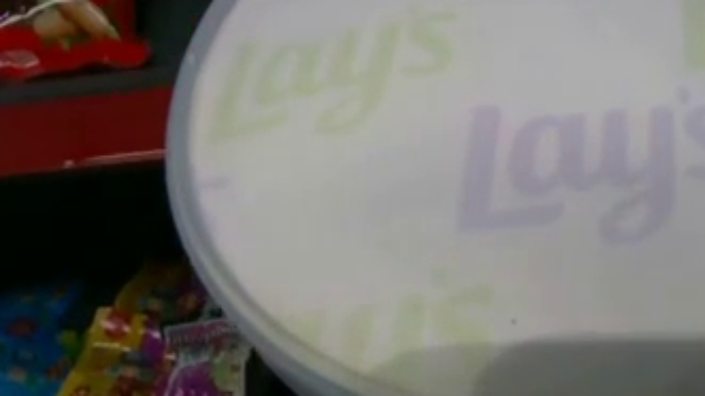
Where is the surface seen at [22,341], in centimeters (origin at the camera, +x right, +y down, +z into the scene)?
(-36.3, 16.3, 83.4)

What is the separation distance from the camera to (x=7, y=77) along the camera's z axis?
0.45 meters

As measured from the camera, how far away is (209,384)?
720 mm

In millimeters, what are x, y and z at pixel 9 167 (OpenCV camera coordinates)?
(-198, -17, 444)

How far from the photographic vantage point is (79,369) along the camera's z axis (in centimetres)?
77.7

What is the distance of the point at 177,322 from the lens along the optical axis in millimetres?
808

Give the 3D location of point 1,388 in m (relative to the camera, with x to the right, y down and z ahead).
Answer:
(-0.366, 0.204, 0.789)

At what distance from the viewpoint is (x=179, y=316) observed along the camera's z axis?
2.684ft

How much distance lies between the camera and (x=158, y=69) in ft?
1.38

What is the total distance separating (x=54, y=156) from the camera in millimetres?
438

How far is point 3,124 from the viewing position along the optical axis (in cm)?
44.0

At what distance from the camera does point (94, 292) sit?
879mm
